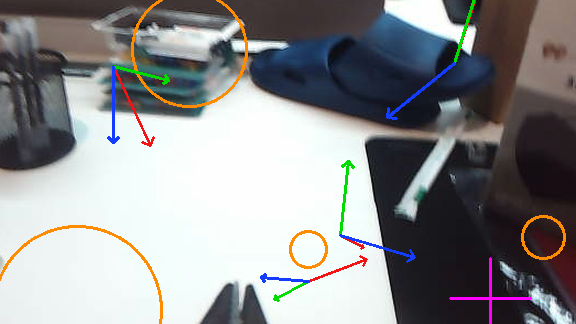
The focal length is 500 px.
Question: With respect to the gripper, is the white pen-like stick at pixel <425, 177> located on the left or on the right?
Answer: Right.

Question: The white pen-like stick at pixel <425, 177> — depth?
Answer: 502 mm.

